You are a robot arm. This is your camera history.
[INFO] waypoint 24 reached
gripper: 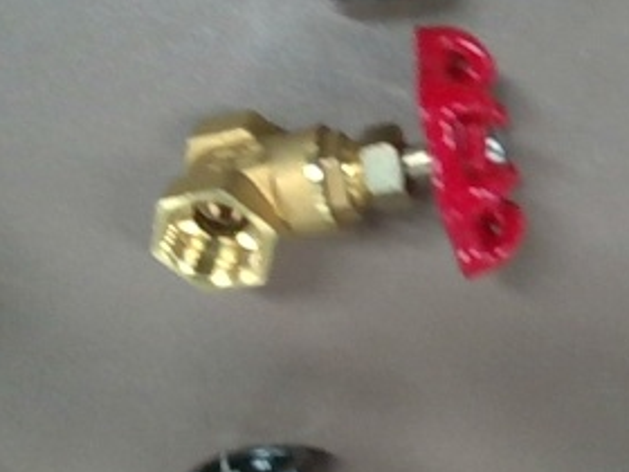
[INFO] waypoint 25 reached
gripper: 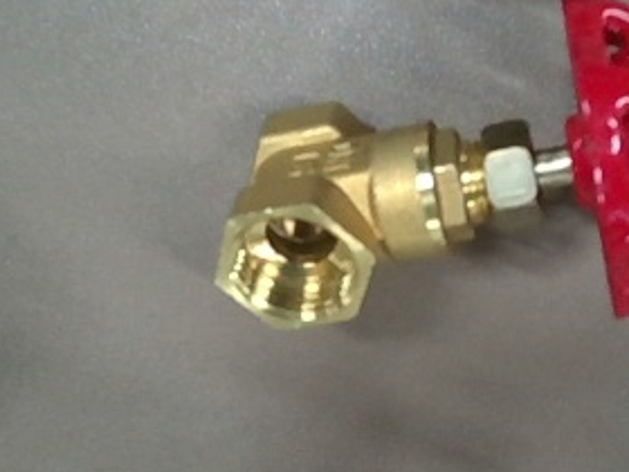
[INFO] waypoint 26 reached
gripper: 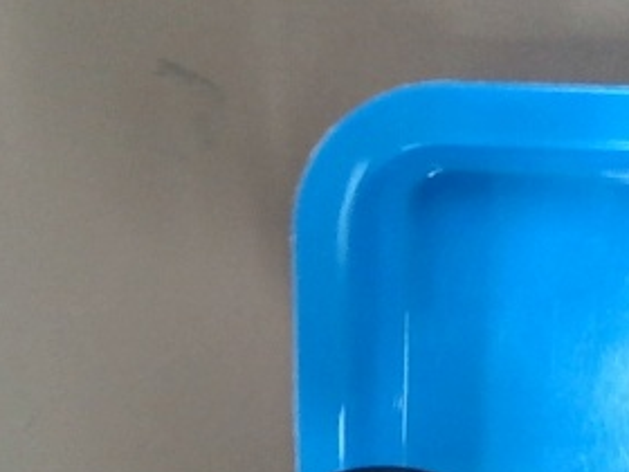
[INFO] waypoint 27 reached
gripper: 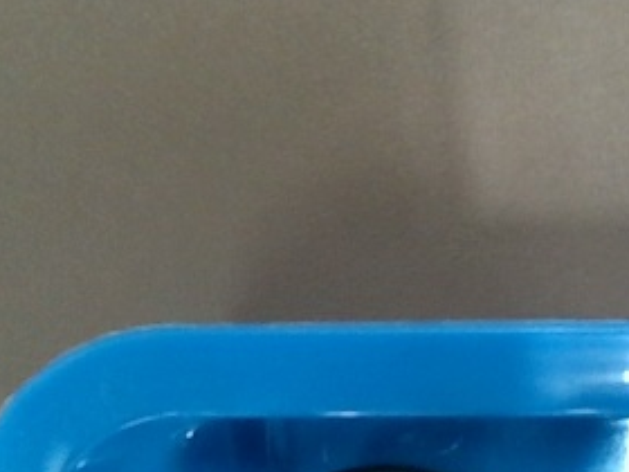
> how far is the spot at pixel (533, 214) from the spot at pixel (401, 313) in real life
3.0 cm.
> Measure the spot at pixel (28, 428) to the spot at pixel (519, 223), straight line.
8.6 cm.
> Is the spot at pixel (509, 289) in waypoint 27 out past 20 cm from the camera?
No.
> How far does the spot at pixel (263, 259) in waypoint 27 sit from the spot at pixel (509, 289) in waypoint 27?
4.4 cm.
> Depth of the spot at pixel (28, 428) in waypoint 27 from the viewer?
13.5 cm.
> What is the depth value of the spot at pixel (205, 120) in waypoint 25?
17.6 cm.
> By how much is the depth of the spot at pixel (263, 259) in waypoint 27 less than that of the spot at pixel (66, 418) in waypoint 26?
11.9 cm.
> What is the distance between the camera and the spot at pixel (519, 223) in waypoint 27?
15.0 cm.
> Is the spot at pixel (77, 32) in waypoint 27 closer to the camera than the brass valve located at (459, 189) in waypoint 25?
No.
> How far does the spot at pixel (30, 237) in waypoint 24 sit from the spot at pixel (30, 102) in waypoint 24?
3.2 cm.
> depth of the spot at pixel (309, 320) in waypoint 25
14.6 cm.
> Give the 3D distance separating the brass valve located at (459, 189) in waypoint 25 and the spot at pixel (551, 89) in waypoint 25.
3.9 cm.
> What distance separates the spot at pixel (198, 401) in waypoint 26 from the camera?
26.7 cm.
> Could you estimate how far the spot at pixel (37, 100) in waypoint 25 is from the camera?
18.1 cm.
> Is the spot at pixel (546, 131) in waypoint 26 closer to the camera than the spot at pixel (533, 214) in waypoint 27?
No.
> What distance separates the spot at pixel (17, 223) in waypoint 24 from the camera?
22.5 cm.
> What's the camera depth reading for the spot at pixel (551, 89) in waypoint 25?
16.3 cm.
